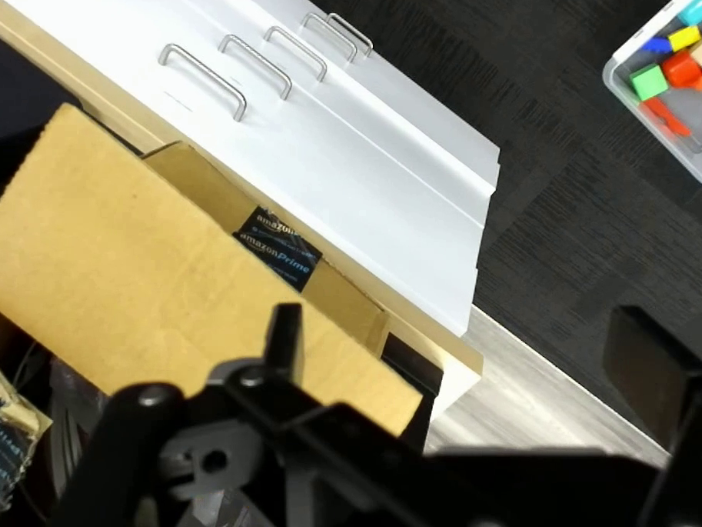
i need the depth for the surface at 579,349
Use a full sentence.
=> The z-distance from the camera to the surface at 579,349 is 5.0 ft.
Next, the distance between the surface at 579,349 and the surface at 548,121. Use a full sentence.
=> The surface at 548,121 lies at a distance from the surface at 579,349 of about 2.0 ft.
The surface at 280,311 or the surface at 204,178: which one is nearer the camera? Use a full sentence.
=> Of the surface at 280,311 and the surface at 204,178, the lower depth value goes to the surface at 280,311.
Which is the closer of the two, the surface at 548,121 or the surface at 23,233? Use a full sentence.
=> Comparing the surface at 548,121 and the surface at 23,233, the smaller distance from the camera belongs to the surface at 23,233.
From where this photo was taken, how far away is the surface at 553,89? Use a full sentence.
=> The estimated depth of the surface at 553,89 from the camera is 4.2 ft.
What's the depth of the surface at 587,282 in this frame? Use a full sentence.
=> From where the picture was taken, the surface at 587,282 is about 4.7 ft away.
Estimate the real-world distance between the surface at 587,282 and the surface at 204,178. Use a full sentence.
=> Measured point to point, the surface at 587,282 and the surface at 204,178 are 4.0 ft apart.
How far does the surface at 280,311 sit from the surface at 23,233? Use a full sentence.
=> The surface at 23,233 and the surface at 280,311 sit about 0.6 ft from each other.
